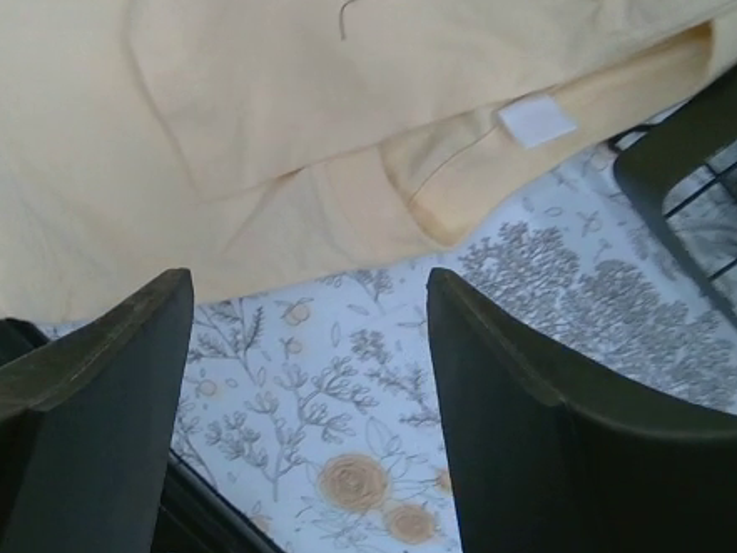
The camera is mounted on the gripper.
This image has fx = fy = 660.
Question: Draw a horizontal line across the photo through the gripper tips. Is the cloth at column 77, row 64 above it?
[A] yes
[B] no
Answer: A

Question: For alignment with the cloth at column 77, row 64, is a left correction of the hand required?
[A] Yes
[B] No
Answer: A

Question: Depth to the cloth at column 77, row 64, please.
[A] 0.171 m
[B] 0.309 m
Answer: B

